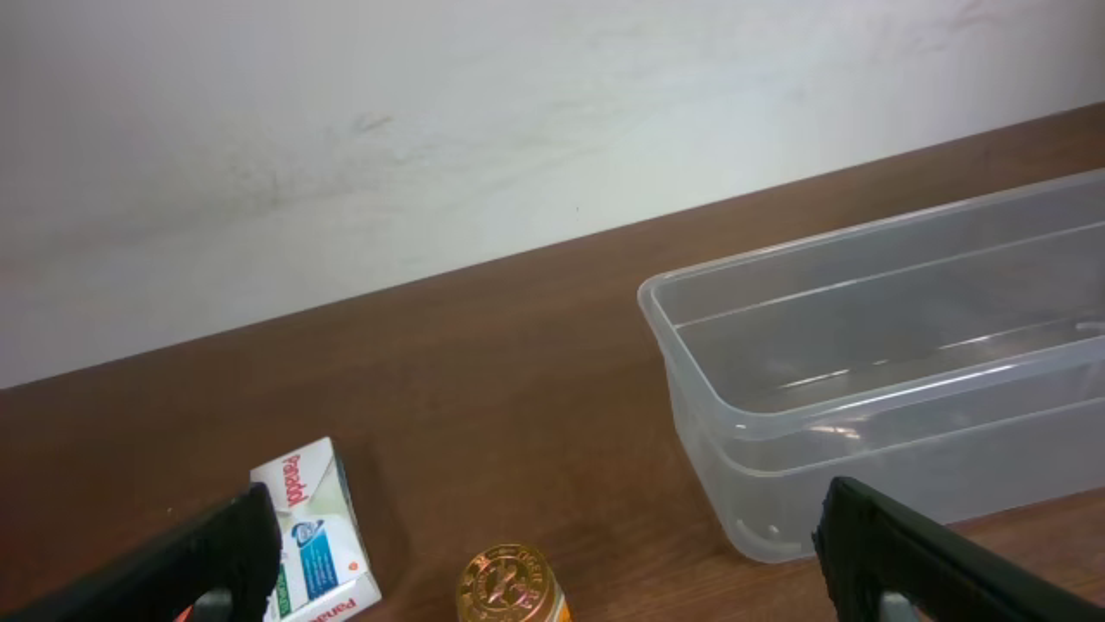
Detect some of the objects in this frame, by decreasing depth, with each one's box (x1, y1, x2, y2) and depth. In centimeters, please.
1. clear plastic bin: [639, 171, 1105, 562]; 35.0 cm
2. white carton box: [250, 437, 380, 622]; 27.1 cm
3. orange jar: [456, 544, 571, 622]; 22.1 cm

